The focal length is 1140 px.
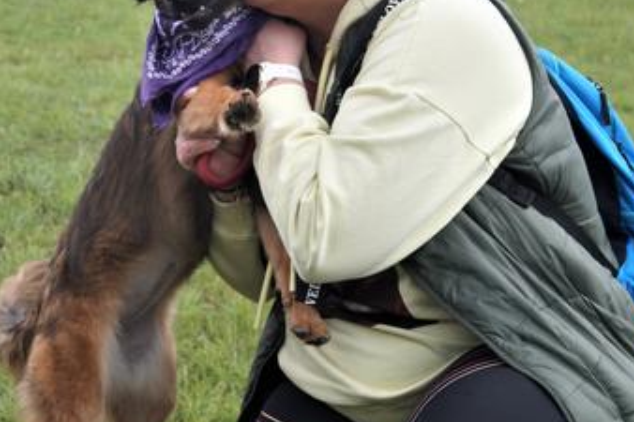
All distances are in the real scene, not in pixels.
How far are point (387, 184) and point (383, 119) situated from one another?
0.41ft

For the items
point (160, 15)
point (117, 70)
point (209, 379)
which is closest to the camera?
point (160, 15)

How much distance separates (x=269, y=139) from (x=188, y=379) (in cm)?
154

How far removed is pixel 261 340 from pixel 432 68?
38.1 inches

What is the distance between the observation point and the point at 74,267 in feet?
9.17

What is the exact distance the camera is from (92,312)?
278 centimetres

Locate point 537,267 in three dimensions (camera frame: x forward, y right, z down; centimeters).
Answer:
(223, 43, 11)

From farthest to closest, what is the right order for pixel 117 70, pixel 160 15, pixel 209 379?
pixel 117 70 > pixel 209 379 > pixel 160 15

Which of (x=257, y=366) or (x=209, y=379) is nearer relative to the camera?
(x=257, y=366)

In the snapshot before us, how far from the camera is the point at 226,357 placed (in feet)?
12.4

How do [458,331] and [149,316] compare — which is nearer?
[458,331]

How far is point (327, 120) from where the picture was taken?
2.39m

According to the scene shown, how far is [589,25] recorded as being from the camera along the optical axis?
32.3 ft

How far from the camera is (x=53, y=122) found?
6.23 metres

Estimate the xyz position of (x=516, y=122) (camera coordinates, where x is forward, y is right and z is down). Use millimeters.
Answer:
(2155, 374, -165)

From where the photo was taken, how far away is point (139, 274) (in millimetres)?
2838

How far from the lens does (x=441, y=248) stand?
2.19 metres

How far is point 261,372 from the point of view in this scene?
9.11 ft

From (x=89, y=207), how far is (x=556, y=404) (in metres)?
1.27

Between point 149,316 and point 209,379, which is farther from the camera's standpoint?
point 209,379

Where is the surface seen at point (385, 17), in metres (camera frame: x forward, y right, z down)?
(2.23, 0.13, -0.38)

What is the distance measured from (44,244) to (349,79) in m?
2.57

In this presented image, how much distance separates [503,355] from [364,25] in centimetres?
71
